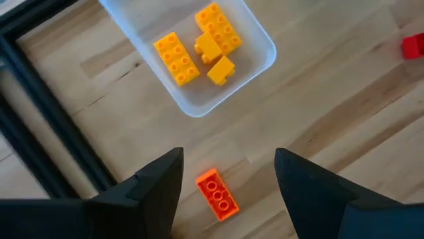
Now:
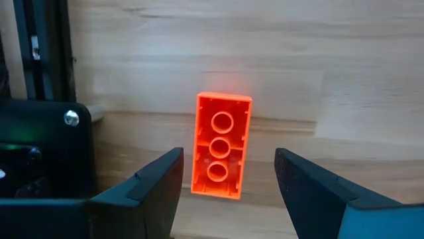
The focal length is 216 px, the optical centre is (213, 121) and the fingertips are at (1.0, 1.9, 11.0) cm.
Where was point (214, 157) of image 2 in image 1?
[218, 201]
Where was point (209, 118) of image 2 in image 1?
[205, 188]
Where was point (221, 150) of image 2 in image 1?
[219, 196]
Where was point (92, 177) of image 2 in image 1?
out of view
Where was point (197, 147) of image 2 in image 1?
[208, 201]
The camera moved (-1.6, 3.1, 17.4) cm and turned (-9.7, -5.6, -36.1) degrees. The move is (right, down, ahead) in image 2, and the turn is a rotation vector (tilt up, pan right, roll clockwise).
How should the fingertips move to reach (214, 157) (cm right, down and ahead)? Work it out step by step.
Same point in image 1: (218, 201)
Lens distortion: small
Corrected for the turn = (218, 201) rotated by (9.7, 5.6, 36.1) degrees = (202, 158)
Parallax in x = 202 - 214 = -12 px
Pixels from centre = 202 - 213 = -11 px
Depth = (focal length · move right - pixels from centre · move ahead) / parallax = (216 · (-1.6) - (-11) · 17.4) / (-12) = (-345.6 - (-191.4)) / (-12) = -154.2 / (-12) = 12.8 cm
Right of the camera = (x - centre x) · depth / focal length = (214 - 213) · 12.8 / 216 = 0.1 cm
Down from the camera = (y - centre y) · depth / focal length = (157 - 121) · 12.8 / 216 = 2.1 cm
Offset = (right, down, depth) - fingertips = (0.1, 2.1, 12.8) - (1.0, 1.9, 11.0) = (-0.9, 0.2, 1.8) cm
Is that point where the fingertips would close? no
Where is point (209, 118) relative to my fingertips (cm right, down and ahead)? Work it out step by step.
Same point in image 1: (205, 188)
Lens distortion: small
Corrected for the turn = (205, 188) rotated by (9.7, 5.6, 36.1) degrees = (199, 141)
Parallax in y = 141 - 118 = 23 px
Pixels from centre = 141 - 121 = 20 px
Depth = (focal length · move down - pixels from centre · move ahead) / parallax = (216 · 3.1 - 20 · 17.4) / 23 = (669.6 - 348) / 23 = 321.6 / 23 = 14.0 cm
Right of the camera = (x - centre x) · depth / focal length = (209 - 213) · 14.0 / 216 = -0.3 cm
Down from the camera = (y - centre y) · depth / focal length = (118 - 121) · 14.0 / 216 = -0.2 cm
Offset = (right, down, depth) - fingertips = (-0.3, -0.2, 14.0) - (1.0, 1.9, 11.0) = (-1.3, -2.1, 3.0) cm
Is that point where the fingertips would close? no
